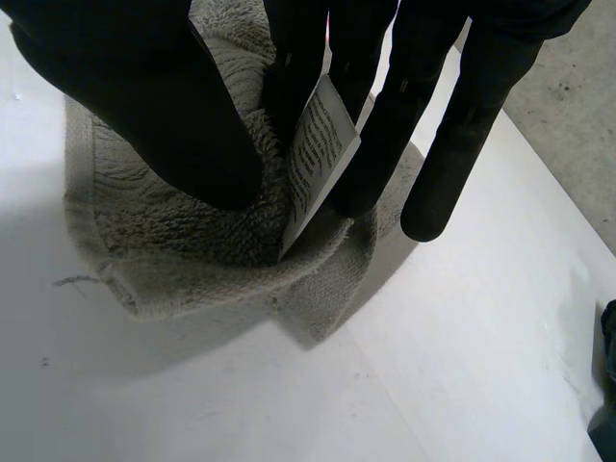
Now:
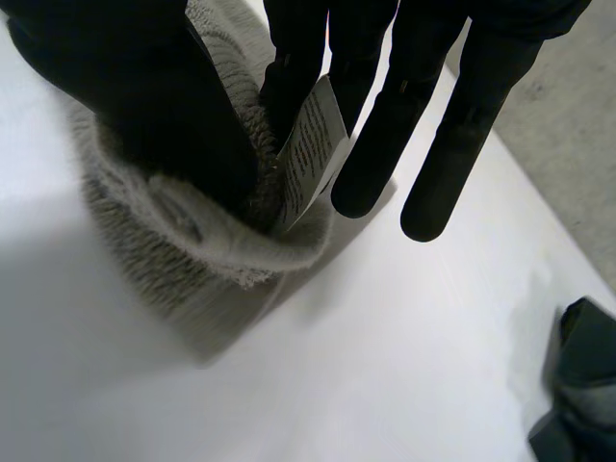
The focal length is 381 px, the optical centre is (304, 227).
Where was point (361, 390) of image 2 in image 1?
[445, 382]
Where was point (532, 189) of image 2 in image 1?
[559, 188]
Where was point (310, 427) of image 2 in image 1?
[410, 417]
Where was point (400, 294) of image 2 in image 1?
[465, 291]
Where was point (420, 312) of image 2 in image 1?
[483, 308]
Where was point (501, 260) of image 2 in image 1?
[543, 258]
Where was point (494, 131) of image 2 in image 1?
[519, 130]
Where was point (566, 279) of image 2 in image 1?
[600, 276]
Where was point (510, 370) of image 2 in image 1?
[564, 364]
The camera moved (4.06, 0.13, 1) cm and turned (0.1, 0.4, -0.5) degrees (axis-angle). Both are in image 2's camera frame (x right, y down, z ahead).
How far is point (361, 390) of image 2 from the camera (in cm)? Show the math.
In image 1: (445, 382)
Lens distortion: small
Without the rotation = (445, 382) rotated by (-0.1, -0.4, 0.5) degrees = (441, 384)
Disparity in x = 441 - 361 = 80 px
Pixels from centre = 441 - 304 = 137 px
Depth = (focal length × move right - pixels from centre × move ahead) / disparity = (381 × 4.06 - 137 × 1) / 80 = (1546.86 - 137) / 80 = 1409.86 / 80 = 17.6 cm
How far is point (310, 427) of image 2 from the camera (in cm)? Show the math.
In image 1: (410, 417)
Lens distortion: small
Without the rotation = (410, 417) rotated by (-0.1, -0.4, 0.5) degrees = (406, 418)
Disparity in x = 406 - 310 = 96 px
Pixels from centre = 406 - 304 = 102 px
Depth = (focal length × move right - pixels from centre × move ahead) / disparity = (381 × 4.06 - 102 × 1) / 96 = (1546.86 - 102) / 96 = 1444.86 / 96 = 15.1 cm
